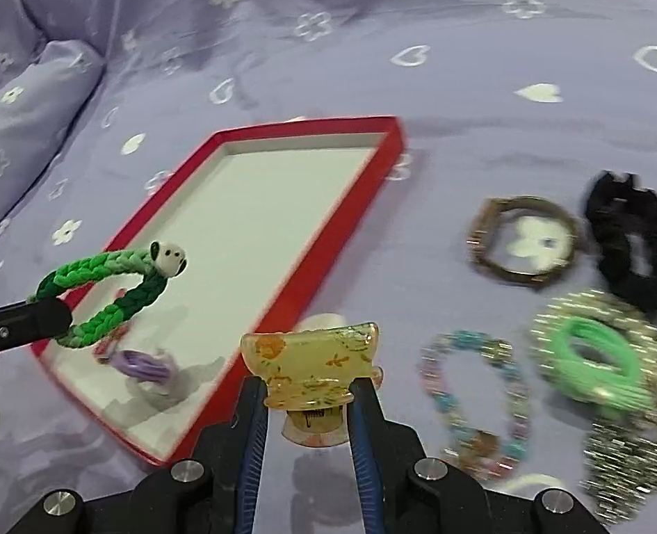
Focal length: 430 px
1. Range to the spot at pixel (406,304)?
9.0 inches.
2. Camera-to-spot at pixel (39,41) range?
26.7 inches.
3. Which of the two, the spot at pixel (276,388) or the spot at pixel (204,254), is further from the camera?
The spot at pixel (204,254).
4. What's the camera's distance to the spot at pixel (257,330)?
8.4 inches.
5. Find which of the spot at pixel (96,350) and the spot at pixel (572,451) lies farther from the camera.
The spot at pixel (96,350).
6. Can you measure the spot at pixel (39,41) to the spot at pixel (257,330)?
36.0 inches.
